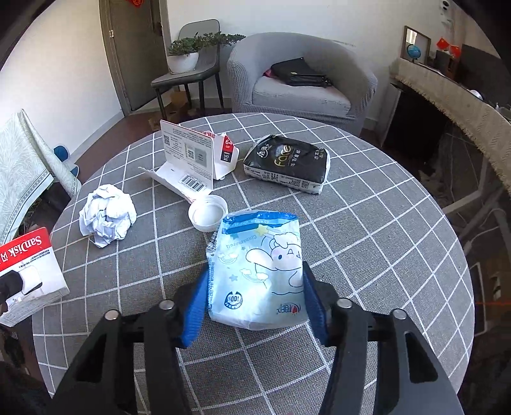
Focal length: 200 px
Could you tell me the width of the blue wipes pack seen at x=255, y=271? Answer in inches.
2.2 inches
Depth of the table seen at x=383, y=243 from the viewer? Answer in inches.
5.4 inches
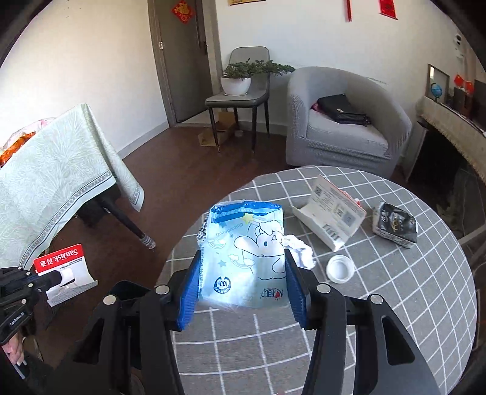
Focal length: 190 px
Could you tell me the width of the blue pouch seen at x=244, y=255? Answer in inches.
2.1 inches
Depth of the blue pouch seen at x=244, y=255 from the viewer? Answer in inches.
4.5 inches
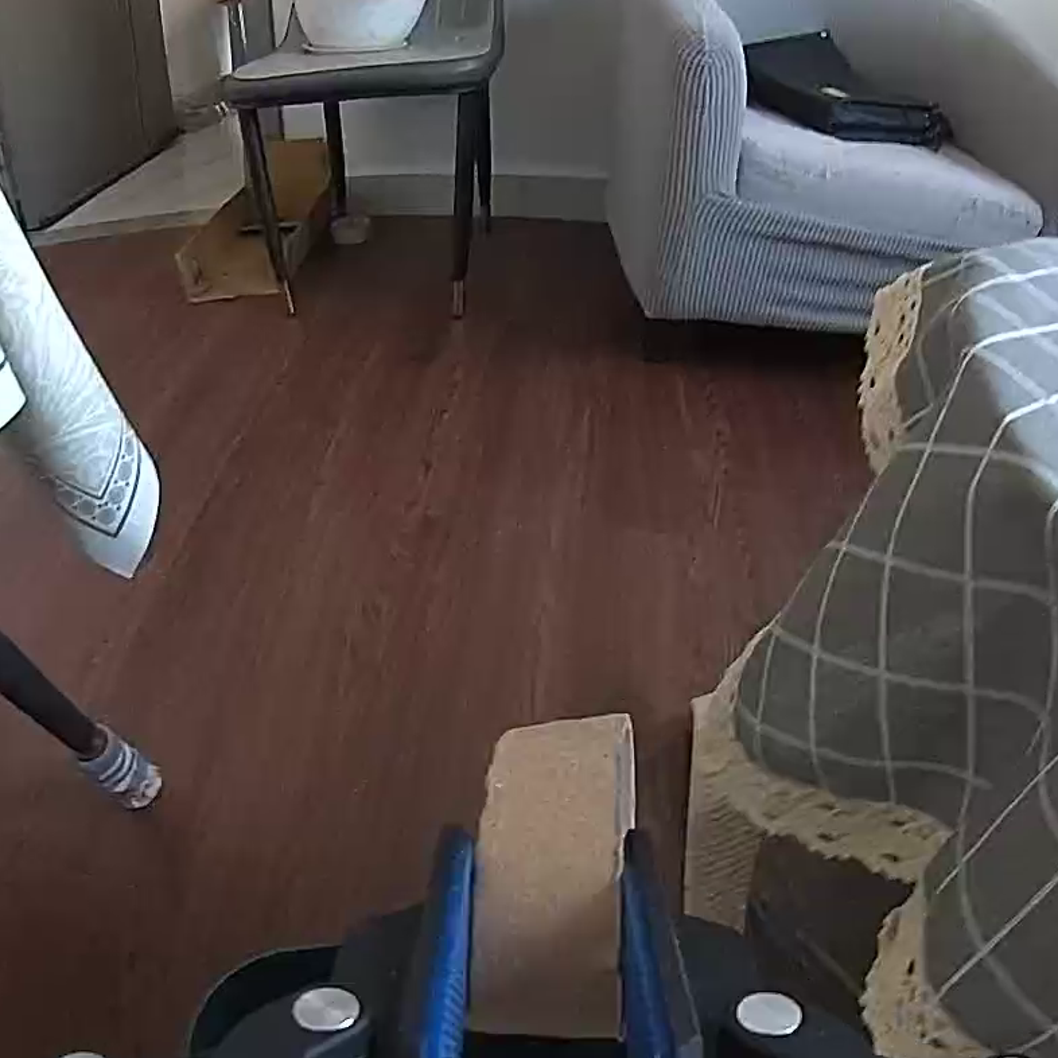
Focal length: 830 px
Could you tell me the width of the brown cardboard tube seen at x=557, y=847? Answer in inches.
0.8 inches
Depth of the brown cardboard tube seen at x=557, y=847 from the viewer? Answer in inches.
4.6 inches
